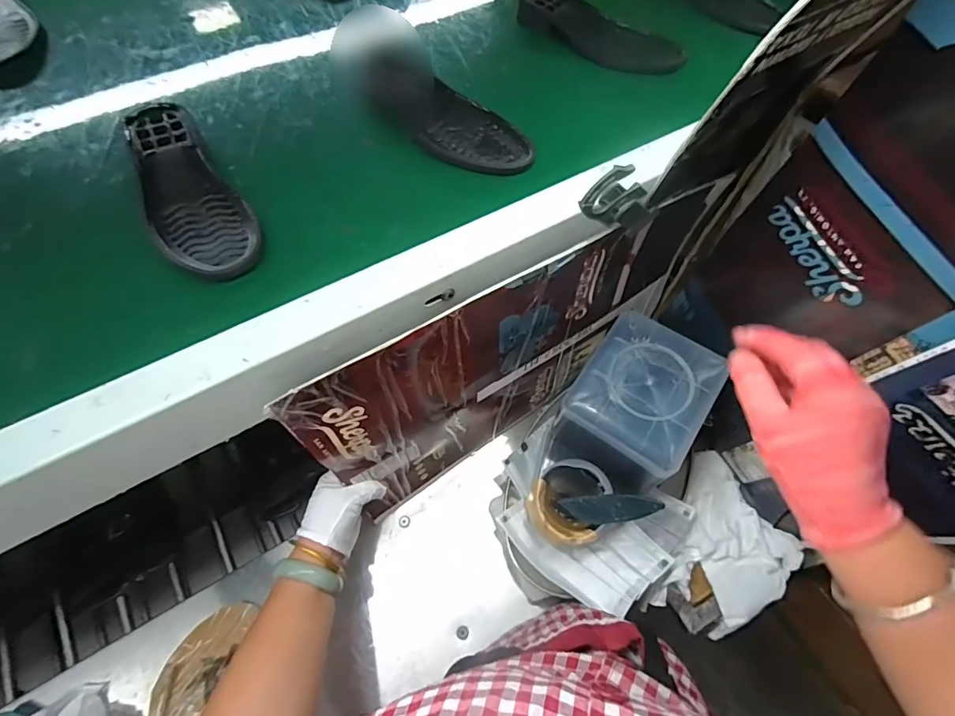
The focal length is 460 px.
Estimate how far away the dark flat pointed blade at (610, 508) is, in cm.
49.8
